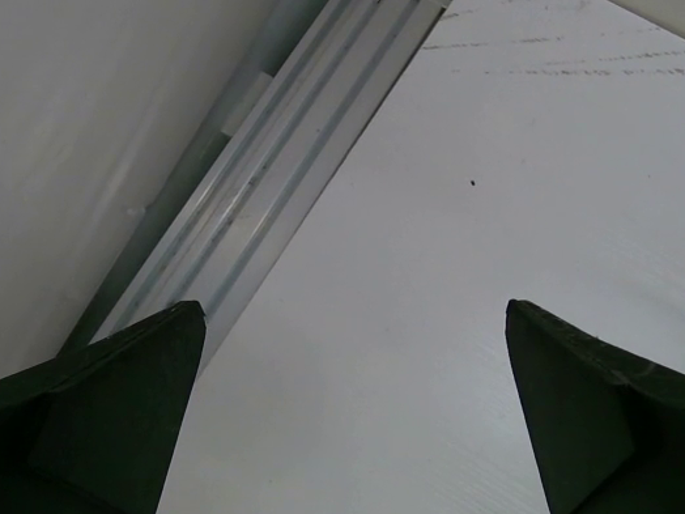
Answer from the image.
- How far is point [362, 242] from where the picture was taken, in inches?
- 16.0 inches.
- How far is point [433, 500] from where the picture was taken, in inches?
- 14.2 inches.
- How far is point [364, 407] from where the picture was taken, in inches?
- 14.9 inches.
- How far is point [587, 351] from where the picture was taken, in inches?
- 3.9 inches.
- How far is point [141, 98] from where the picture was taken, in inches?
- 14.6 inches.
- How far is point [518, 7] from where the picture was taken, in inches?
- 17.4 inches.
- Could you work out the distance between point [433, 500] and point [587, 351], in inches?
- 12.1 inches.
